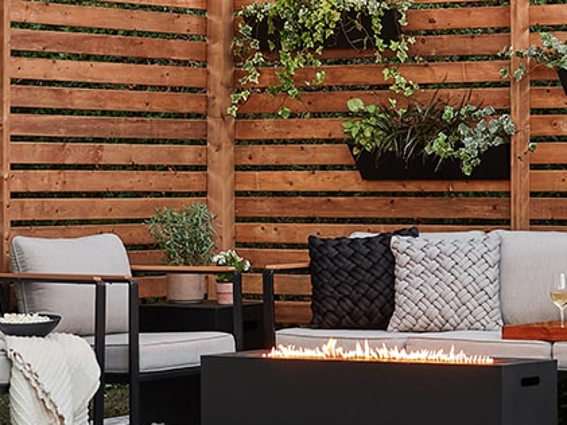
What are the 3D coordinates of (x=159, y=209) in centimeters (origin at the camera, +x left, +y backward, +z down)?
(63, -945, -2)

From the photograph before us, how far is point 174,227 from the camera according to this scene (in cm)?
893

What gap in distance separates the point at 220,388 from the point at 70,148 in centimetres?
218

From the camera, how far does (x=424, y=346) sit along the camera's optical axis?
25.9 feet

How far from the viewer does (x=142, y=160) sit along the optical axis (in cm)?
931

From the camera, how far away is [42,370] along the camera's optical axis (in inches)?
275

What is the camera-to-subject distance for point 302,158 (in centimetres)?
953

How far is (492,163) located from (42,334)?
8.83ft

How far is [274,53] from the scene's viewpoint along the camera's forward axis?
31.4 feet

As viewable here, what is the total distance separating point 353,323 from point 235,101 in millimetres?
1631

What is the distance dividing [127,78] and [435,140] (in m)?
1.57

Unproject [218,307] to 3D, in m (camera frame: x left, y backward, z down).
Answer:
(0.29, -8.41, 0.43)

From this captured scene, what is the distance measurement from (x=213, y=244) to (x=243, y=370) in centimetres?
233

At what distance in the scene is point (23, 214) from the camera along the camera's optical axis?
28.3 ft

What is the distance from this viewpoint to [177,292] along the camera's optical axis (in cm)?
861

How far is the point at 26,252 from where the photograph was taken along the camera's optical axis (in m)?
8.00

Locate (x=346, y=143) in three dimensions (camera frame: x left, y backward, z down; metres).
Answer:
(-0.32, -9.44, -0.35)

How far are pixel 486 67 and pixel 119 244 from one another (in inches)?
79.5

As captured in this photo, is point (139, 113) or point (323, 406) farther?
point (139, 113)

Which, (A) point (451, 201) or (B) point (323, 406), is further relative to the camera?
(A) point (451, 201)
